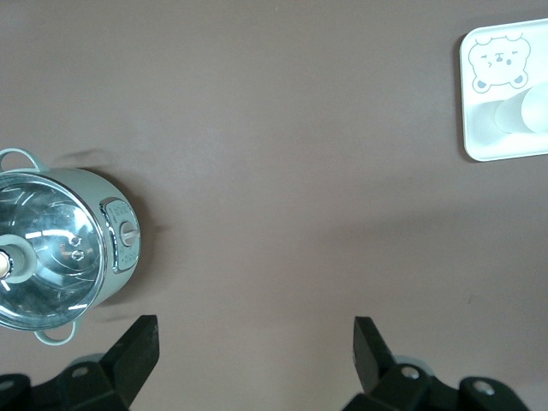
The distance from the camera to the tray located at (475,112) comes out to 23 in.
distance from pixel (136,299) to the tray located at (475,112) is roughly 28 in
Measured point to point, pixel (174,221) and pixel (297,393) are 16 in apart.
